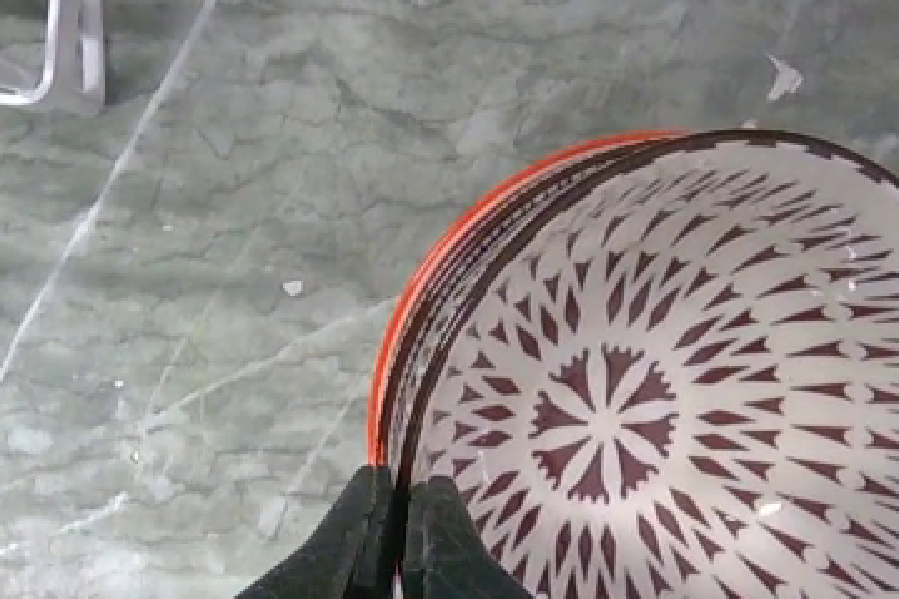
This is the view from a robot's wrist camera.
### By how much, and which way, is the red-and-white bowl near (704, 409) off to the side of the gripper? In m, please.
0.055 m to the right

### In gripper-forward terms, how far away is the red-and-white bowl near (704, 409) from the tips? In m, please.
0.039 m

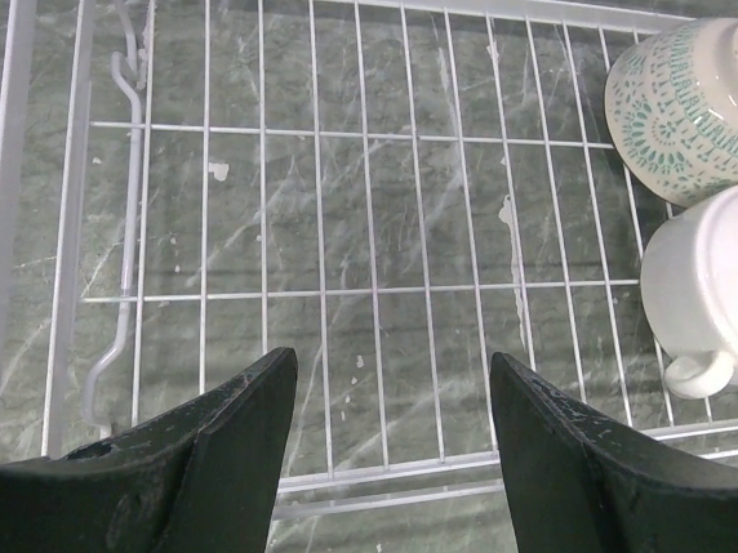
### By how much, and which way, is the small handle near (698, 375) off to the side of the gripper? In m, please.
0.144 m to the right

### In gripper-forward terms, how far away is the small handle near (698, 375) from the tips? In m, please.
0.048 m

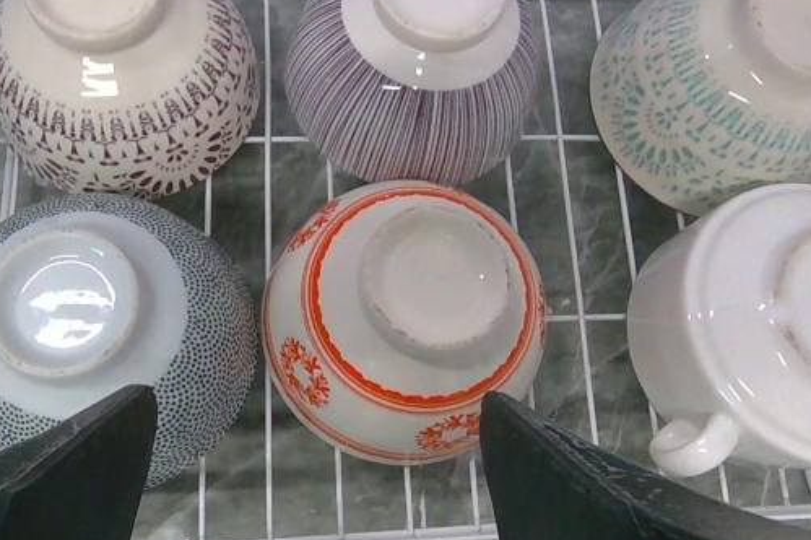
### By how much, and which way, is the red-and-white patterned bowl near (405, 316) off to the side of the gripper? In m, please.
0.024 m to the right

### In gripper-forward terms, how far away is the blue-dotted grey bowl near (96, 324) from the tips? In m, please.
0.042 m

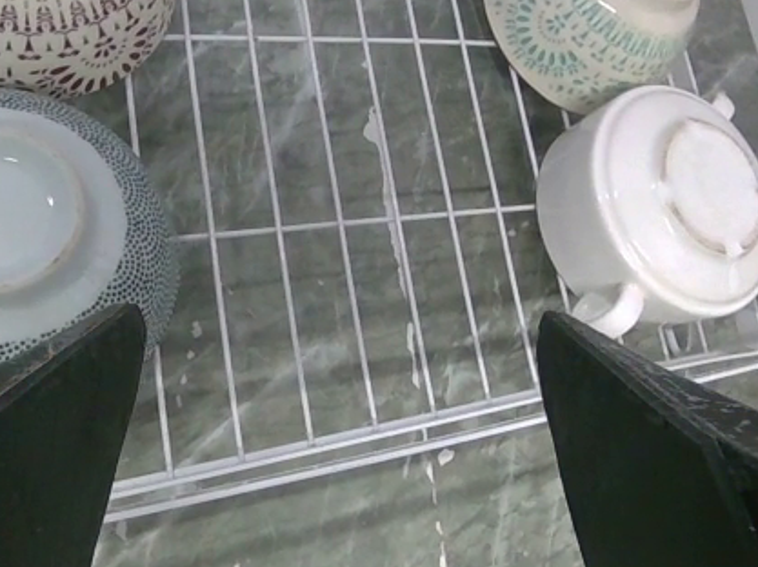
### By how much, and which way, is the dish rack near (366, 184) off to the side of the gripper? In m, please.
0.007 m to the right

### In gripper-forward terms, how far away is the dish rack near (366, 184) from the tips? In m, please.
0.165 m

